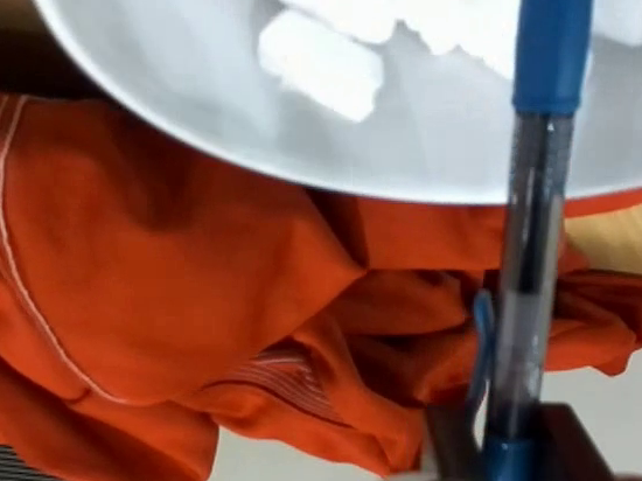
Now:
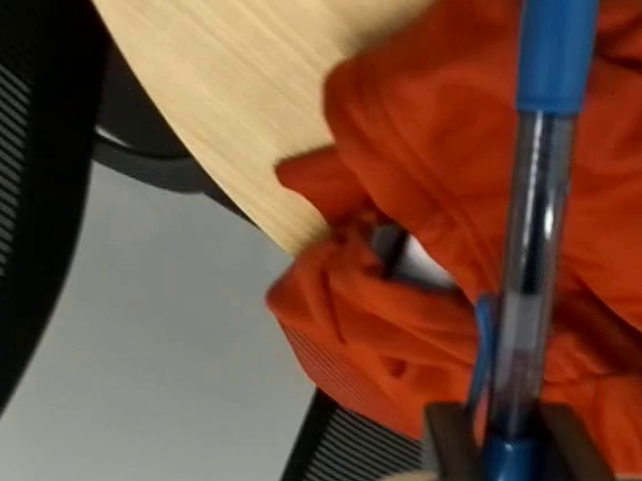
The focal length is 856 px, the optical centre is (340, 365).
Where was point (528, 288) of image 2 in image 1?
moved
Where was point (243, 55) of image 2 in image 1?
out of view
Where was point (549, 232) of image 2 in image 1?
moved
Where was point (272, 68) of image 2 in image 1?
out of view
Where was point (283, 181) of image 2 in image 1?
out of view
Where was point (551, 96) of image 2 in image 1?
moved
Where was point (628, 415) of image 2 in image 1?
out of view
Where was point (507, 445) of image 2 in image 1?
on the gripper
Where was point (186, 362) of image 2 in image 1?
out of view
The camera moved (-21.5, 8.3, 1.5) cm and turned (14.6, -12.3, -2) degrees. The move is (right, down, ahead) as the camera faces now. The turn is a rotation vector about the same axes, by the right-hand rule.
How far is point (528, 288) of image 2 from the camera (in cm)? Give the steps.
In image 1: it moved, so can't triangulate
Estimated depth ≈ 15.3 cm
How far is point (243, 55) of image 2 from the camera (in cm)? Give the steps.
In image 1: out of view, so can't triangulate
Estimated depth ≈ 35.5 cm
